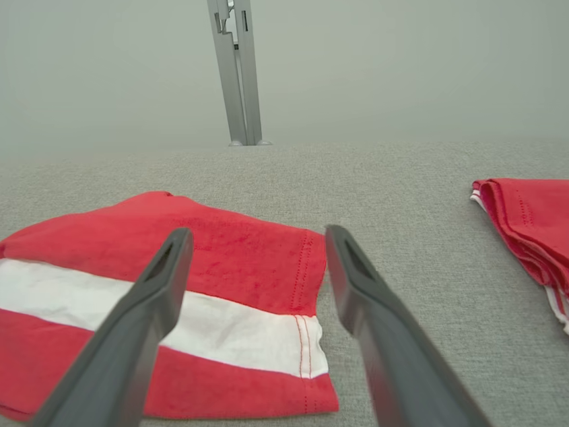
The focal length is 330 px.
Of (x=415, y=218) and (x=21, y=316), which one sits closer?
(x=21, y=316)

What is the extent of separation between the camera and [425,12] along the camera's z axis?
0.596 m

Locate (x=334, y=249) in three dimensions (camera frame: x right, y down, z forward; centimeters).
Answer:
(1.4, 1.1, 10.0)

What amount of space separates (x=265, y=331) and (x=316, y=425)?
0.188ft

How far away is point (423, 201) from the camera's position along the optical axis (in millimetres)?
332

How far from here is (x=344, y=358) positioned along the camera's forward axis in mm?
212

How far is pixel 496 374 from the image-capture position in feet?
0.673

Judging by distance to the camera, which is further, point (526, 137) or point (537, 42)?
point (537, 42)

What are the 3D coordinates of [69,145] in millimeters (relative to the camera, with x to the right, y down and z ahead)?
(-560, -178, 803)

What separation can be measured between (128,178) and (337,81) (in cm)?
46.7

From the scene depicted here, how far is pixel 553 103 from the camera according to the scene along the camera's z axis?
26.61 inches

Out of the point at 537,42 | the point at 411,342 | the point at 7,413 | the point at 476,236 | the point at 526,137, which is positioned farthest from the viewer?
the point at 537,42

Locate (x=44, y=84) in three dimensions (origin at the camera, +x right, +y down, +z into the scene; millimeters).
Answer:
(-561, -304, 710)

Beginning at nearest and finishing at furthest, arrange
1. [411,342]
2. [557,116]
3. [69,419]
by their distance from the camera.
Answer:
1. [69,419]
2. [411,342]
3. [557,116]

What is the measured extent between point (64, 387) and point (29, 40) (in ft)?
2.919

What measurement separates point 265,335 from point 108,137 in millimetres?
766

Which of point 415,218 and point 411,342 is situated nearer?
point 411,342

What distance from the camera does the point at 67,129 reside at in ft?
2.550

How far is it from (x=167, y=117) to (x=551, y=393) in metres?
0.762

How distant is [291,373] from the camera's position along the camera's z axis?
19.6 cm

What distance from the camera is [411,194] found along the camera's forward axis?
1.121 ft

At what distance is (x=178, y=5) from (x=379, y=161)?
1.645ft

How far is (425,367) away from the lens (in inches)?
2.62
